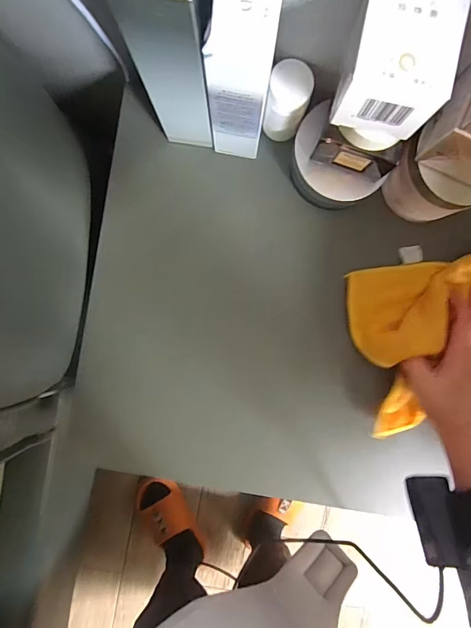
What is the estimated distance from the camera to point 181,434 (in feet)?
1.46

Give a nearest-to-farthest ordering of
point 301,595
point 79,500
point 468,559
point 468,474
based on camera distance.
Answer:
1. point 468,559
2. point 468,474
3. point 301,595
4. point 79,500

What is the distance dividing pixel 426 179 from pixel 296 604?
461mm

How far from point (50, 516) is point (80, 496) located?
0.10 m

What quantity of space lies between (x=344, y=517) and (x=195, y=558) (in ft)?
1.19

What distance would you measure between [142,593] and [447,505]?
90.6 cm

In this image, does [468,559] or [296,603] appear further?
[296,603]

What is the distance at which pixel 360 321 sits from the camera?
1.302 ft

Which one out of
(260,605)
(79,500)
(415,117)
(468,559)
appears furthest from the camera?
(79,500)

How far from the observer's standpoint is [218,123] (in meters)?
0.34

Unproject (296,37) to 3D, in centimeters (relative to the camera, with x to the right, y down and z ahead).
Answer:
(4.9, -21.9, 31.0)

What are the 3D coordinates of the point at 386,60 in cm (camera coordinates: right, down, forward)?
(9.0, -15.1, 23.1)

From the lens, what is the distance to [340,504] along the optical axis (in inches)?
16.43

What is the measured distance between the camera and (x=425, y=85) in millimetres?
232

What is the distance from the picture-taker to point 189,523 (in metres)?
0.88

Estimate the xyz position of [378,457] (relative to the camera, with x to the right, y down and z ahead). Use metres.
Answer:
(0.158, 0.159, 0.414)

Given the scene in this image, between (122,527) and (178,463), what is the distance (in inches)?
23.87

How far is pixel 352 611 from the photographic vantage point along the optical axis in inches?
36.01

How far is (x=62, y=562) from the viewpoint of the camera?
66.9cm

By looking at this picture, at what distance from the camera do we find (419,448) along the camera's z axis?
1.324 feet

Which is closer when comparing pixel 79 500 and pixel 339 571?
pixel 339 571

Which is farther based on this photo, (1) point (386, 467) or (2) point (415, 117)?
(1) point (386, 467)

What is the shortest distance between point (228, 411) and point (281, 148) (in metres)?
0.29
